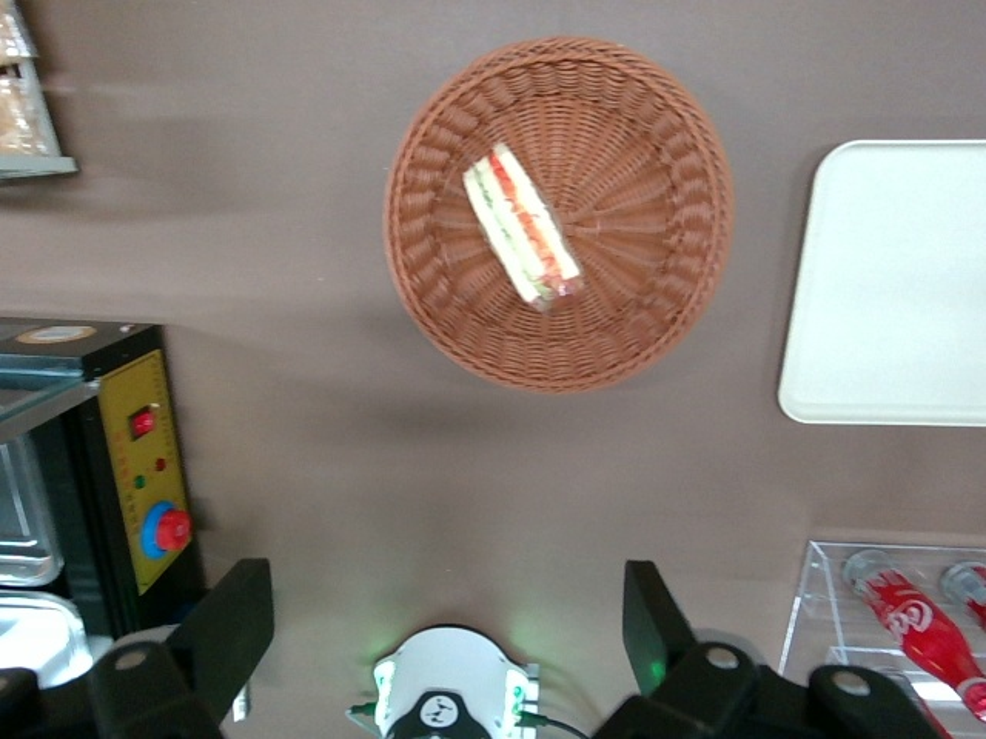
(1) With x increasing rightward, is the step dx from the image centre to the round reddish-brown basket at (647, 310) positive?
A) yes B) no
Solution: A) yes
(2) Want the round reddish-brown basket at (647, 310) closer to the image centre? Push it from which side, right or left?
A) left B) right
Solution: B) right
